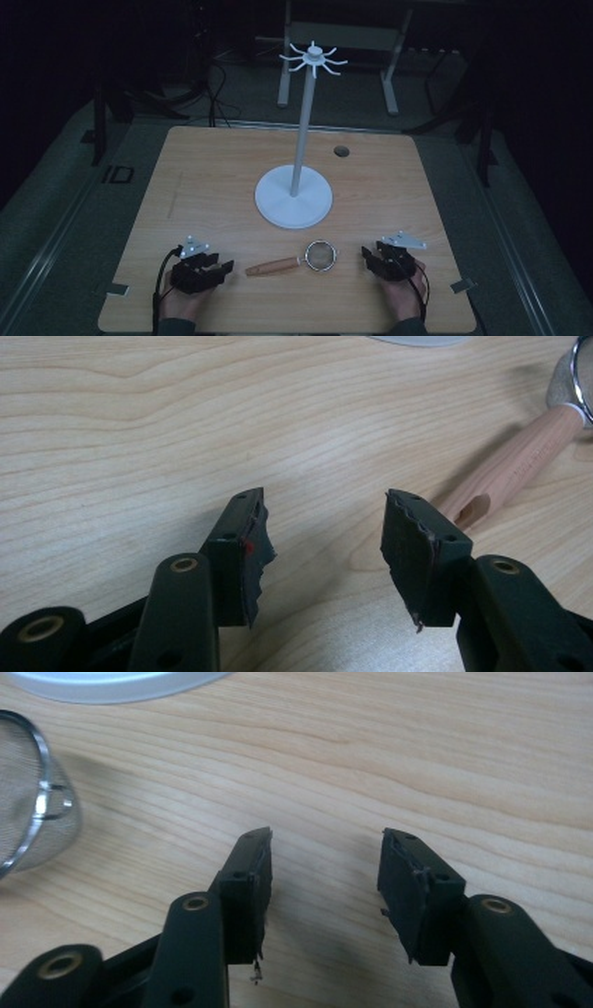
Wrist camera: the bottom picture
Which is at a greater distance from the camera, the spot at pixel (x=324, y=983) or the spot at pixel (x=479, y=753)? Use a full sentence.
=> Of the spot at pixel (x=324, y=983) and the spot at pixel (x=479, y=753), the more distant from the viewpoint is the spot at pixel (x=479, y=753).
camera to the spot at pixel (x=544, y=788) distance pls
Roughly is fine. Use a full sentence.
=> The distance from the camera to the spot at pixel (x=544, y=788) comes out to 14 centimeters.
Determine the distance from the spot at pixel (x=324, y=983) to the spot at pixel (x=104, y=692). Roughly is fine. Use a full sentence.
=> The actual distance between the spot at pixel (x=324, y=983) and the spot at pixel (x=104, y=692) is close to 18 centimeters.
Say how far the spot at pixel (x=321, y=868) is from the spot at pixel (x=479, y=753). Roughly is fine. Use a full sentence.
=> A string stretched from the spot at pixel (x=321, y=868) to the spot at pixel (x=479, y=753) would measure 10 centimeters.
